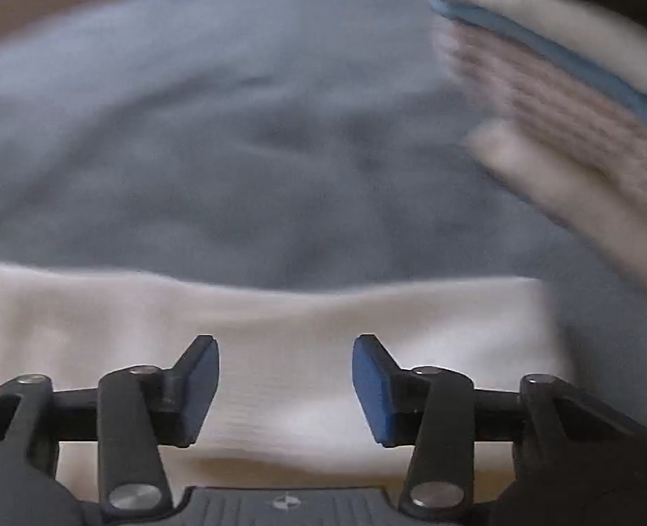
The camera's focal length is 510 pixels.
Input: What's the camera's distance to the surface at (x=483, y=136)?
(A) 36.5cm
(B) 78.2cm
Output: (A)
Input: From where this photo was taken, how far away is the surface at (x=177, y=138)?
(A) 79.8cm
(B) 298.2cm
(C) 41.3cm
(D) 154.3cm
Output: (C)
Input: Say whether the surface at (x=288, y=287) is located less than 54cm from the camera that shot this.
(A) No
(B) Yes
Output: (B)
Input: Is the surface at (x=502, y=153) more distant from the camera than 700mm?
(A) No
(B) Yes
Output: (A)
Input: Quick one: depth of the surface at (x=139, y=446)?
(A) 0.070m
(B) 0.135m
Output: (A)
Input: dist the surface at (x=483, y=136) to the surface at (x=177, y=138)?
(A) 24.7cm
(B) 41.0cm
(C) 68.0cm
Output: (A)
